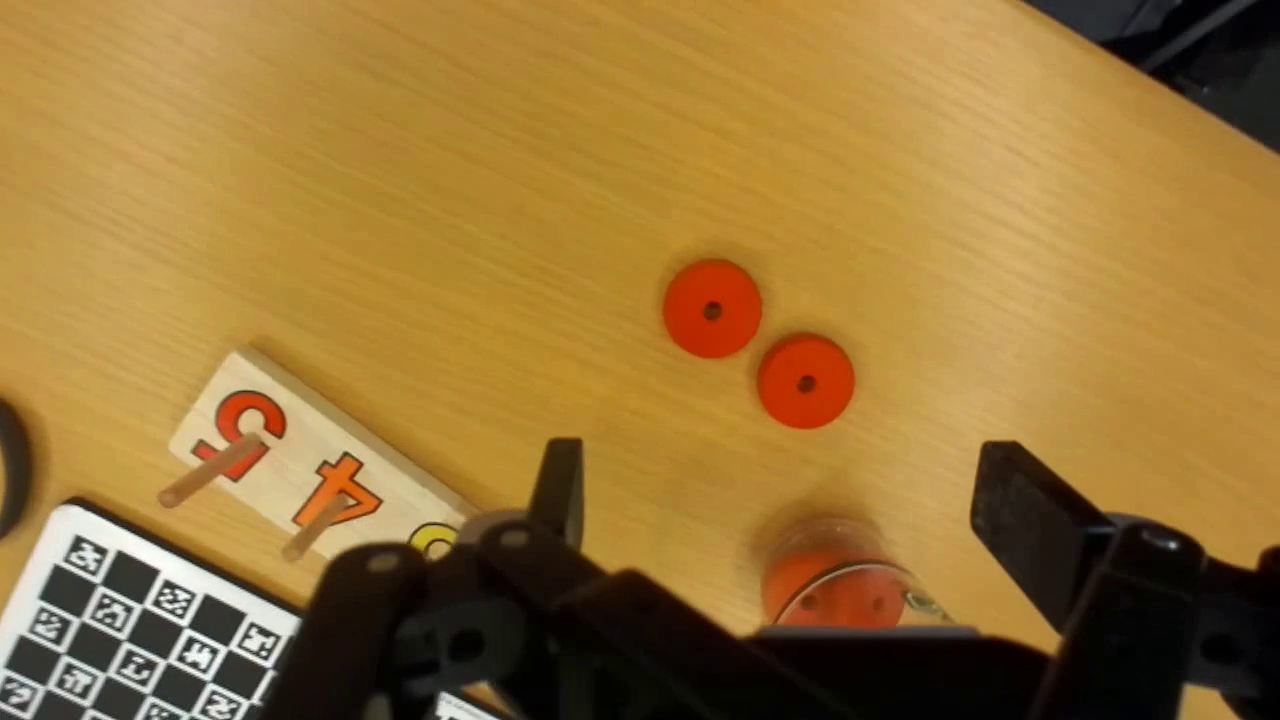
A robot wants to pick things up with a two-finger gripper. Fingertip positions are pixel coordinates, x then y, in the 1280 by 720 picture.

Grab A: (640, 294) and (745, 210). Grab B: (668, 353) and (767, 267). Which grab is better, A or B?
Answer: B

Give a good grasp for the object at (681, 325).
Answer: [[638, 325], [787, 286]]

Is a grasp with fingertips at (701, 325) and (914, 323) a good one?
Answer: No

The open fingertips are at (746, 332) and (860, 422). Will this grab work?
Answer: No

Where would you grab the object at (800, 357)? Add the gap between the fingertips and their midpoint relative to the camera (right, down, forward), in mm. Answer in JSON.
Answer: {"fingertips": [[735, 412], [873, 342]], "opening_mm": 59, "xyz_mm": [62, 5, 284]}

